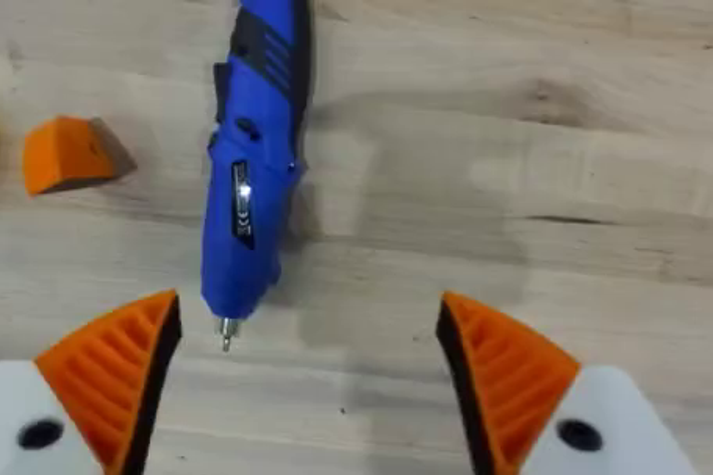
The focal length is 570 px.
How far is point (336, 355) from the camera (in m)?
0.39
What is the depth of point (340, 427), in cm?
40.3
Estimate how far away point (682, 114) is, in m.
0.36
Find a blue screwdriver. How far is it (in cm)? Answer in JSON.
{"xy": [265, 72], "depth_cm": 32.0}
